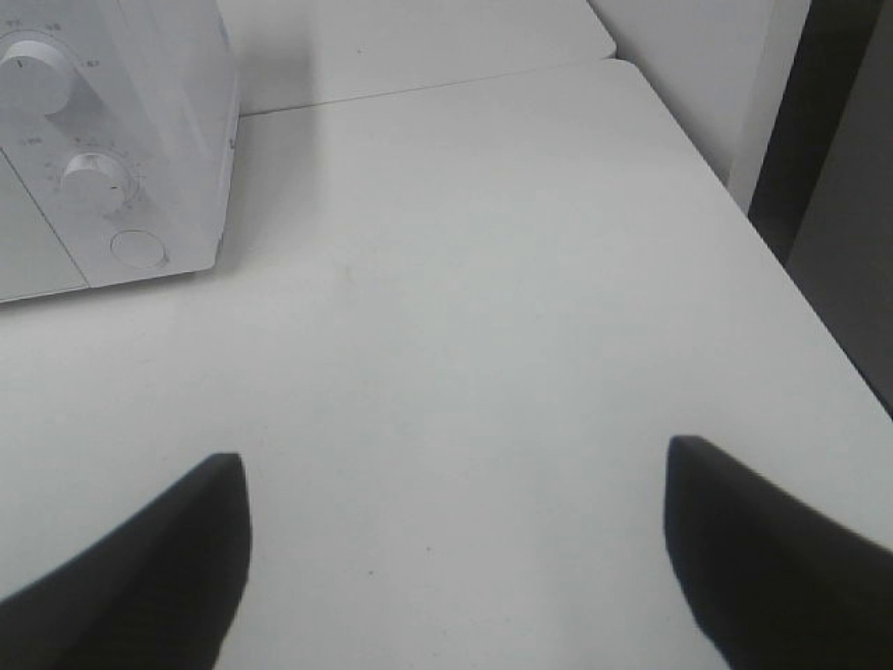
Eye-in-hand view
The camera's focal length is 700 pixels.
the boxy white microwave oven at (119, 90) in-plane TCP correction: 18.7 cm to the left, 4.5 cm up
